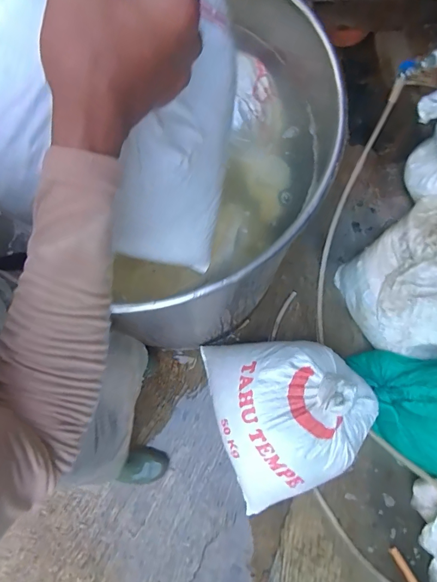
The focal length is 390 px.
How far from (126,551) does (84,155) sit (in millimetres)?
1345

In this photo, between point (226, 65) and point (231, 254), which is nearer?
point (226, 65)

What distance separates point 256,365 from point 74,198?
101.0 centimetres

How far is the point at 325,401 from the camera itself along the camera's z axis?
42.66 inches

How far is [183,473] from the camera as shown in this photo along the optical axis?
1.27m

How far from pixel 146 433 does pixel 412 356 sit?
0.90m

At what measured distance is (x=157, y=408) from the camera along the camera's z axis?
4.321ft

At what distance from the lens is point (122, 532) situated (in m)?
1.22

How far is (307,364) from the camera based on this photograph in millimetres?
1163

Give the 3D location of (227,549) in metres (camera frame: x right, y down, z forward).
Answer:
(0.026, 0.816, 1.224)

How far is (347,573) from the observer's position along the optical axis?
1.20 metres

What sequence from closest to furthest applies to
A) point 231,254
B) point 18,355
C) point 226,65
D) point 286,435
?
point 18,355
point 226,65
point 231,254
point 286,435

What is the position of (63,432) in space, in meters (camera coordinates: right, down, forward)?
(-0.107, 0.098, 0.263)

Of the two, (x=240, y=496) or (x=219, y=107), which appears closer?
(x=219, y=107)

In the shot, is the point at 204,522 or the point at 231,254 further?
the point at 204,522

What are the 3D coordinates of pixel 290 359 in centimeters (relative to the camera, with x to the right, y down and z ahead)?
(20.9, 20.3, 116.2)

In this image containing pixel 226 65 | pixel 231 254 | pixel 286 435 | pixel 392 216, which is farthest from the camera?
pixel 392 216

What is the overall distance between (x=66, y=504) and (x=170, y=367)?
55.0cm

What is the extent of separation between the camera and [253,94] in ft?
2.97

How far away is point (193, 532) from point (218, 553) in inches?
3.86

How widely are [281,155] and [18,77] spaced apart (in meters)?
0.68

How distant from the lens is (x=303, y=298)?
1.42 metres

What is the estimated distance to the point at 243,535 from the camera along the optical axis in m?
1.23
